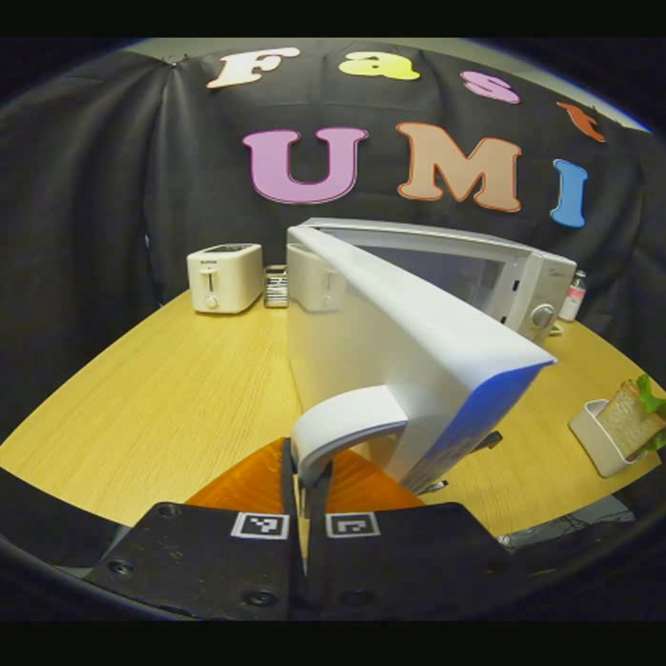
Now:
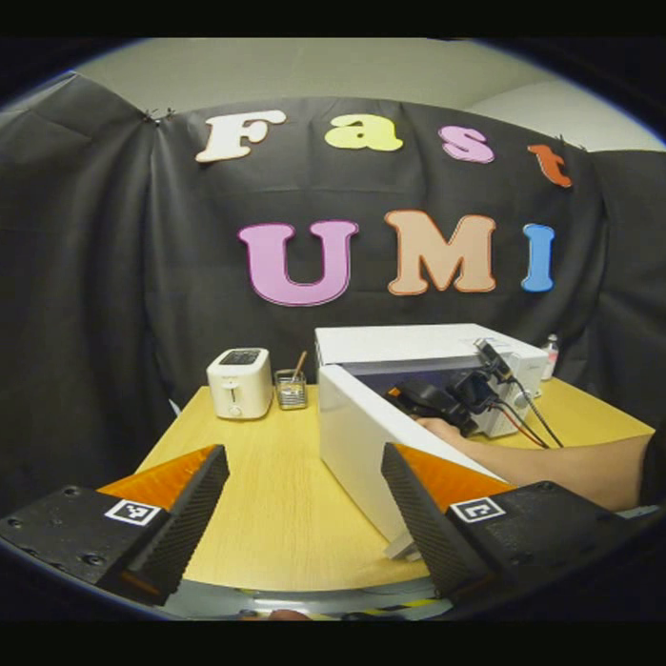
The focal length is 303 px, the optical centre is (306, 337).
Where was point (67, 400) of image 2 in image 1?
[51, 295]
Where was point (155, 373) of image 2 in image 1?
[147, 274]
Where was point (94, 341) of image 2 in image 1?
[87, 238]
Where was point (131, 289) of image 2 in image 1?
[132, 191]
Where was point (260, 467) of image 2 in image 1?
[216, 366]
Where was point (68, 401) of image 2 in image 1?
[52, 296]
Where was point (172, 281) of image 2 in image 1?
[173, 183]
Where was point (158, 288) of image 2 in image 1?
[158, 190]
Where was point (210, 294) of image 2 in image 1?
[208, 194]
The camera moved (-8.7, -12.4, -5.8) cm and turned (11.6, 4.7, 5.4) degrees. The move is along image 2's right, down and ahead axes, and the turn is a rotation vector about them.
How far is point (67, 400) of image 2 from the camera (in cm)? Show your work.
Match in image 1: (51, 295)
Lens distortion: too large to triangulate
Estimated depth: about 54.5 cm
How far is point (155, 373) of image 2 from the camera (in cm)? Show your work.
Match in image 1: (147, 274)
Lens distortion: too large to triangulate
Estimated depth: about 86.3 cm
